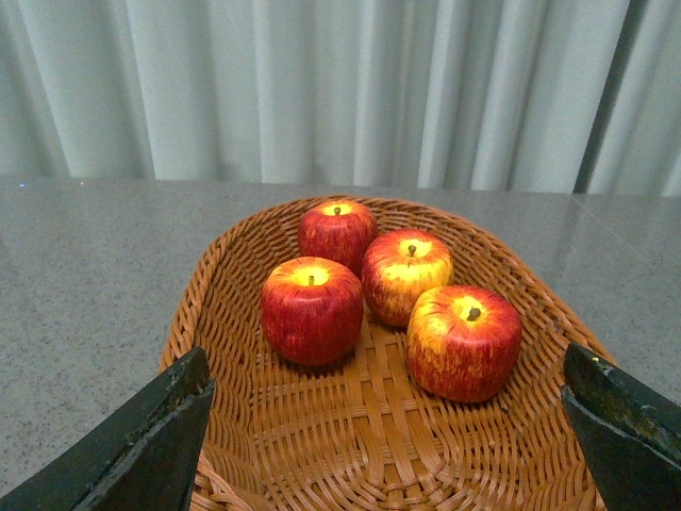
Seen from the wrist camera, the apple basket at (344, 435) sits off the gripper axis vertically, at 14.3 cm down.
The forward offset of the apple basket at (344, 435) from the gripper's fingertips along the gripper's pointing direction is 8.7 cm.
